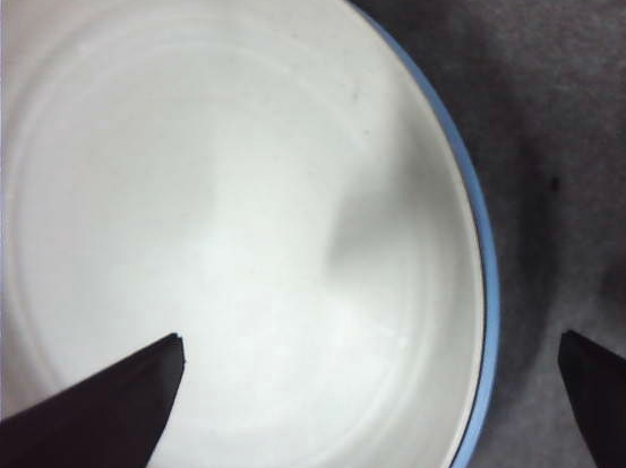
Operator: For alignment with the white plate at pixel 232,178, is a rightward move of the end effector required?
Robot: no
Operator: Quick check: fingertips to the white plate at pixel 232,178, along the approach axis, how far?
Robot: about 2.6 in
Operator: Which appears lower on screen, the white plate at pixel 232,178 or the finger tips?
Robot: the finger tips
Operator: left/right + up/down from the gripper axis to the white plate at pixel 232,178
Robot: 1.9 in to the left, 1.0 in up
